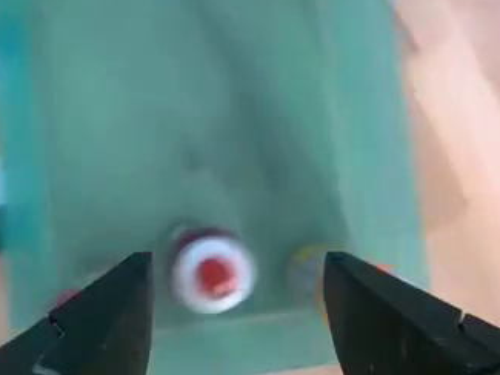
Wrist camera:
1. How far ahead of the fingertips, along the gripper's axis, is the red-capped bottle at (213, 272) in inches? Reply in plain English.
Along where the gripper points, the separation between its tips and the red-capped bottle at (213, 272) is 2.6 inches.
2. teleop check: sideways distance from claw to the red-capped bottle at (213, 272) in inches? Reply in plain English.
To line the gripper up with the red-capped bottle at (213, 272), it needs to move 0.3 inches to the left.
